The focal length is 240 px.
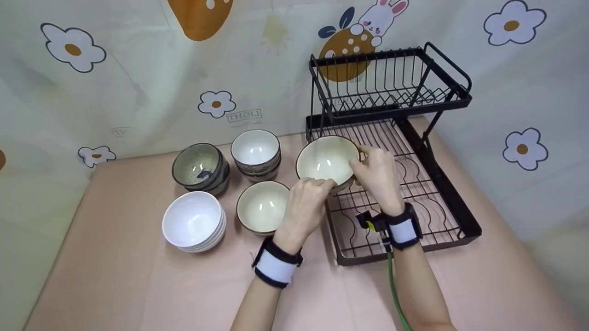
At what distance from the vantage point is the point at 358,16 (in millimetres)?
480

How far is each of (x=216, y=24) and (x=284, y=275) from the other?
0.43m

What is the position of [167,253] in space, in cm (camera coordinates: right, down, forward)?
(-28.5, 19.5, 52.2)

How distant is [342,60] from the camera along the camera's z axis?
52.5cm

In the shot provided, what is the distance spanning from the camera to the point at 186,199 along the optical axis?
1.620 feet

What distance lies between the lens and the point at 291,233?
375 mm

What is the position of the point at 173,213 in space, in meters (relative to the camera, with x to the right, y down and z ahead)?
(-0.249, 0.098, 0.478)

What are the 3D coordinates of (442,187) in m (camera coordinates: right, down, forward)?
(0.338, 0.054, 0.563)

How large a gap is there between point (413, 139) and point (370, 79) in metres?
0.20

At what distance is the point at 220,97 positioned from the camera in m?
0.57

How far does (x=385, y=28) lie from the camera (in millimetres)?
510

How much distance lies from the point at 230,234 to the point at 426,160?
1.661ft

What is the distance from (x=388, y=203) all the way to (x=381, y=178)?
4.1cm

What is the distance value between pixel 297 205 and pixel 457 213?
377 mm

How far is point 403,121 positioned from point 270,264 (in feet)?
1.78

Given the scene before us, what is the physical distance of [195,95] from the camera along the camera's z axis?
1.795ft

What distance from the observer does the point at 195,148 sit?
584 mm

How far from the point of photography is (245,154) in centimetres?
60.0
